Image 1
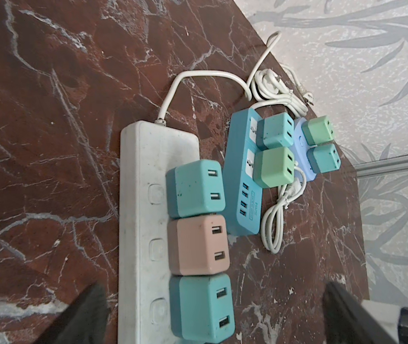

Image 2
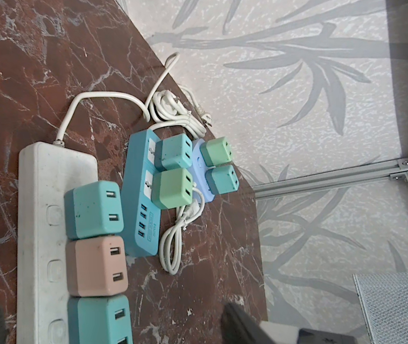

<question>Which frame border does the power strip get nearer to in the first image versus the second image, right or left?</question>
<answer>right</answer>
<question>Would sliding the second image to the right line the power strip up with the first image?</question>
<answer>yes</answer>
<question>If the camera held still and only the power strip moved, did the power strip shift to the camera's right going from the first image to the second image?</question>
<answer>no</answer>
